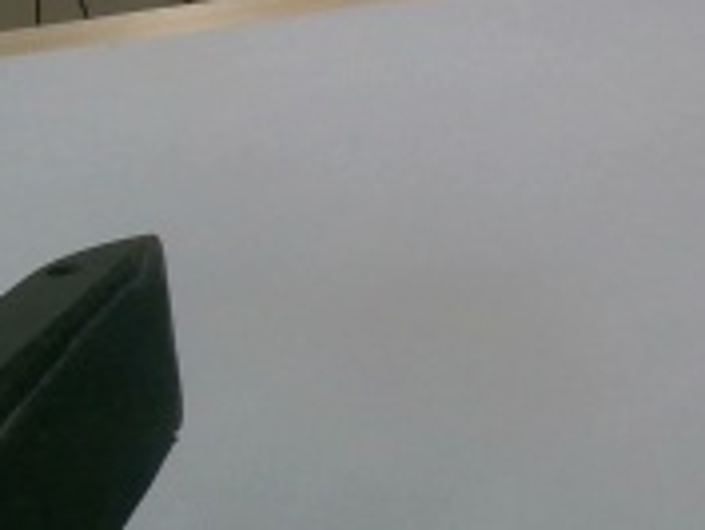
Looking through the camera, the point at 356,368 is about 9in away.
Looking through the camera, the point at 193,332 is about 10in away.
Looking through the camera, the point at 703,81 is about 14in away.
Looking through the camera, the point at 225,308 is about 10in away.
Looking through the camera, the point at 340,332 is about 9in away.
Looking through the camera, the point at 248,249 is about 11in away.
